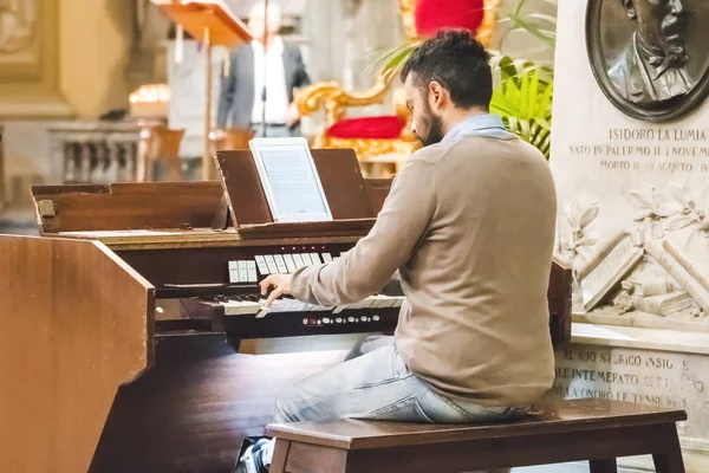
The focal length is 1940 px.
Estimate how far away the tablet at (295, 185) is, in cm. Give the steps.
Edge pixels: (276, 137), (304, 222)
Physical size ≈ 28.7 cm
Apparent size = √((304 − 276)² + (222 − 137)²) = 89 px
Distance from the camera = focal length × physical size ÷ apparent size = 1940 × 28.7 ÷ 89 = 625.6 cm
